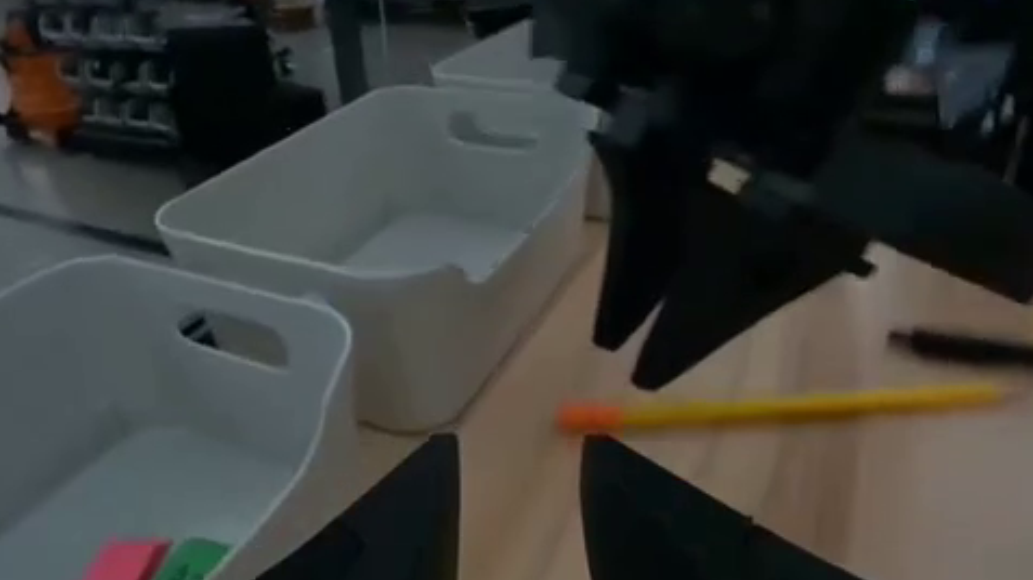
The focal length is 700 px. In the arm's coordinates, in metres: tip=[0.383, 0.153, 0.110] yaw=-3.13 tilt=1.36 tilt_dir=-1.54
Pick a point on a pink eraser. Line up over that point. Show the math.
Pink eraser: at (124, 565)
Going straight down, the gripper lands: below the image
Gap right in the image ~ -0.133 m
Gap up in the image ~ 0.076 m
Image right, in the arm's axes = (cos(yaw), sin(yaw)) = (cos(-3.13), sin(-3.13)) = (-1.000, -0.012)
Image up, in the arm's axes = (-sin(yaw), cos(yaw)) = (0.012, -1.000)
Move = gap right * image right + gap up * image up = -0.133 * (-1.000, -0.012) + 0.076 * (0.012, -1.000) = (0.134, -0.074) m
New position = tip + move = (0.383, 0.153) + (0.134, -0.074) = (0.517, 0.079) m
Length of the move = sqrt(0.134**2 + (-0.074)**2) = 0.153 m
Lined up to begin with (within 0.02 m)? 0.153 >= 0.02, so no
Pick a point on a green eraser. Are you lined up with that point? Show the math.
Green eraser: at (195, 555)
Going straight down, the gripper lands: below the image
Gap right in the image ~ -0.112 m
Gap up in the image ~ 0.081 m
Image right, in the arm's axes = (cos(yaw), sin(yaw)) = (cos(-3.13), sin(-3.13)) = (-1.000, -0.012)
Image up, in the arm's axes = (-sin(yaw), cos(yaw)) = (0.012, -1.000)
Move = gap right * image right + gap up * image up = -0.112 * (-1.000, -0.012) + 0.081 * (0.012, -1.000) = (0.113, -0.080) m
New position = tip + move = (0.383, 0.153) + (0.113, -0.080) = (0.496, 0.073) m
Length of the move = sqrt(0.113**2 + (-0.080)**2) = 0.138 m
Lined up (within 0.02 m)? 0.138 >= 0.02, so no
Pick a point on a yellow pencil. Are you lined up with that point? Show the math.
Yellow pencil: at (585, 418)
Going straight down, the gripper lands: below the image
Gap right in the image ~ 0.029 m
Gap up in the image ~ 0.146 m
Image right, in the arm's axes = (cos(yaw), sin(yaw)) = (cos(-3.13), sin(-3.13)) = (-1.000, -0.012)
Image up, in the arm's axes = (-sin(yaw), cos(yaw)) = (0.012, -1.000)
Move = gap right * image right + gap up * image up = 0.029 * (-1.000, -0.012) + 0.146 * (0.012, -1.000) = (-0.027, -0.146) m
New position = tip + move = (0.383, 0.153) + (-0.027, -0.146) = (0.356, 0.007) m
Length of the move = sqrt((-0.027)**2 + (-0.146)**2) = 0.148 m
Lined up (within 0.02 m)? 0.148 >= 0.02, so no
